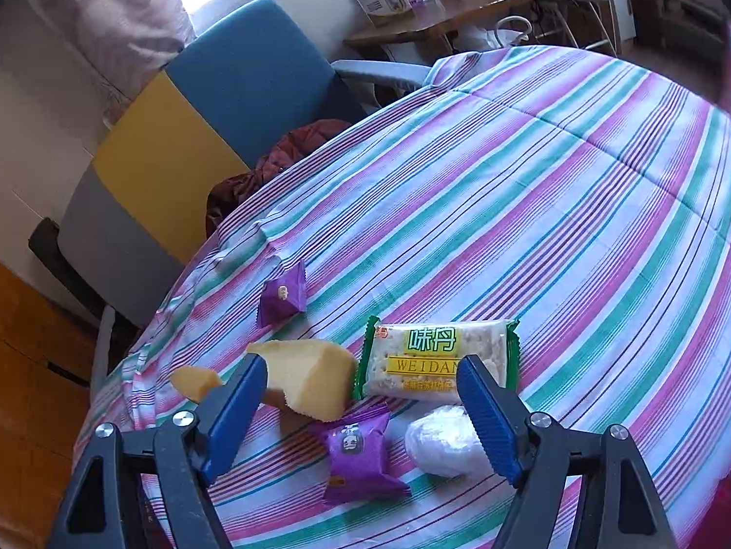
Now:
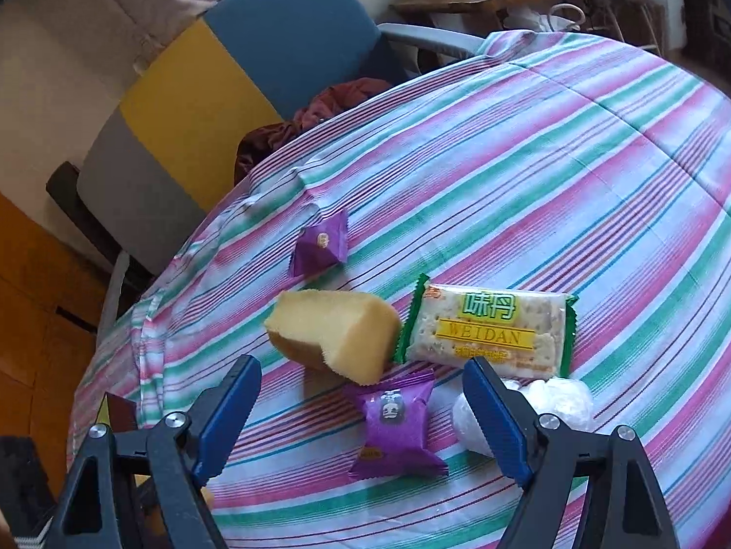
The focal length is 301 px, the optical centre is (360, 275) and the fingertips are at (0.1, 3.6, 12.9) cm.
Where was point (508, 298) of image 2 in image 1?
[448, 331]
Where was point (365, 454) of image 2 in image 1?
[331, 483]
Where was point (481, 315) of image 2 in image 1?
[424, 349]
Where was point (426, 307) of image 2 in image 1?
[377, 346]
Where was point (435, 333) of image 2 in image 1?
[386, 370]
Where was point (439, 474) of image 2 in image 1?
[403, 496]
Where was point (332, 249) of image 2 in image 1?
[292, 300]
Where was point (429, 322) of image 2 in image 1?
[380, 360]
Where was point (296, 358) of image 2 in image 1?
[269, 402]
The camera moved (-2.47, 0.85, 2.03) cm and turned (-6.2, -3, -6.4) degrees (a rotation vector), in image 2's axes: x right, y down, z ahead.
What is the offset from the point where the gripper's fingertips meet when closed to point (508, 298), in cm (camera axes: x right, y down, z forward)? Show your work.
In image 1: (448, 331)
Lens distortion: too large to triangulate
Depth ≈ 16.0 cm
Right of the camera ≈ 8.6 cm
Down from the camera ≈ 1.3 cm
Offset = (right, down, depth) − fingertips = (8.6, 1.3, 16.0) − (0.1, 3.6, 12.9) = (8.5, -2.3, 3.1) cm
Between the fingers? no
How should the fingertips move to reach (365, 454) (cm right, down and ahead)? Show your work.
In image 1: (331, 483)
Lens distortion: too large to triangulate
Depth ≈ 14.5 cm
Right of the camera ≈ 0.2 cm
Down from the camera ≈ 9.8 cm
Offset = (right, down, depth) − fingertips = (0.2, 9.8, 14.5) − (0.1, 3.6, 12.9) = (0.1, 6.2, 1.6) cm
Between the fingers? no
